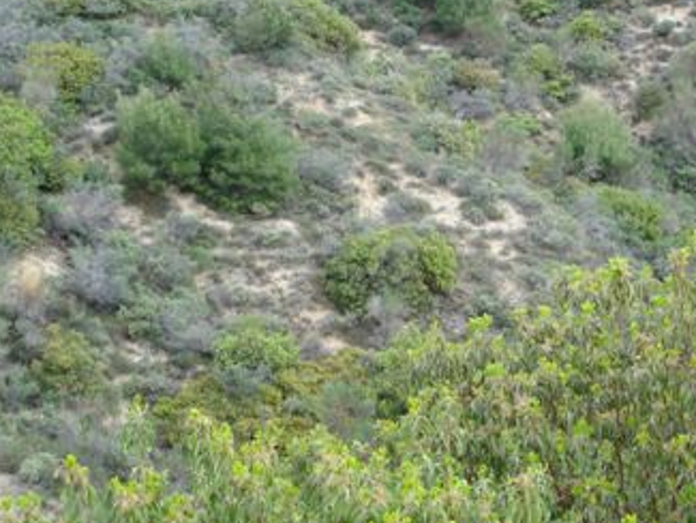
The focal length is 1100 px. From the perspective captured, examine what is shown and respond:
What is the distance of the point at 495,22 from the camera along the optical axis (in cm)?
3341

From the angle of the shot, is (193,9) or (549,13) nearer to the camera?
(193,9)

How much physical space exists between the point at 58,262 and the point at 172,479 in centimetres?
571

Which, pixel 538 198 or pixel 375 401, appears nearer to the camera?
pixel 375 401

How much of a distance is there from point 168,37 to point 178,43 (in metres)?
0.41

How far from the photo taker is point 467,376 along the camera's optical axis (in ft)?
31.6

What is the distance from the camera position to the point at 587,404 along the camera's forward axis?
28.8 feet

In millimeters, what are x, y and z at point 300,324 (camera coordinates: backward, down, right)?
(-18849, 1072, -781)

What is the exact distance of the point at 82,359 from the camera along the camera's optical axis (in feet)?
53.9

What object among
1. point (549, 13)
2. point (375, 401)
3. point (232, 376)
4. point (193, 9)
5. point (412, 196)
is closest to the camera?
point (375, 401)

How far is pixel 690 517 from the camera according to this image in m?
7.60

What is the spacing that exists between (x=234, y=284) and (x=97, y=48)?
8.29m

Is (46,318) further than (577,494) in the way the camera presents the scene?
Yes

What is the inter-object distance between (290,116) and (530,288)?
288 inches

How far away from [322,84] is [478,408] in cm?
1864

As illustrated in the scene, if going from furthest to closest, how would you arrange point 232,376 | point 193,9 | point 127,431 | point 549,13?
point 549,13
point 193,9
point 232,376
point 127,431

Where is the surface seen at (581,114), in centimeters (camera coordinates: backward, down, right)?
(-2948, -402, 639)

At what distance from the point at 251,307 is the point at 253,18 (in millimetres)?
10437

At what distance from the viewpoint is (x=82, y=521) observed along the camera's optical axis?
6.53m

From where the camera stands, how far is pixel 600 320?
9260 mm

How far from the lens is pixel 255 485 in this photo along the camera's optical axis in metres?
6.92

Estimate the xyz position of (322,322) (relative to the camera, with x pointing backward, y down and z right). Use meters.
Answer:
(-19.01, 1.05, -0.42)

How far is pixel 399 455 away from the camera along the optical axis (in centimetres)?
870
